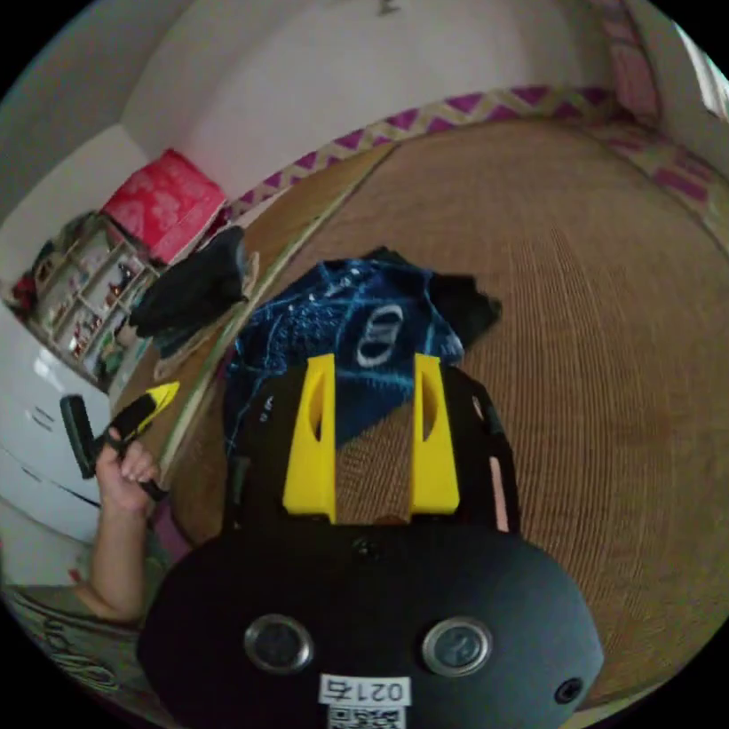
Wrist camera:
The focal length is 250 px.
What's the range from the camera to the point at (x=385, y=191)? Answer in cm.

73.6

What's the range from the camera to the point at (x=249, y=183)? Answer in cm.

203.7

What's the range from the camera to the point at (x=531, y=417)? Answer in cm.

21.7

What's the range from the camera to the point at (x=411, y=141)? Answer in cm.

116.8

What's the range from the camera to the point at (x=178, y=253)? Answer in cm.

203.1

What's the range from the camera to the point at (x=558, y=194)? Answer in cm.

38.0

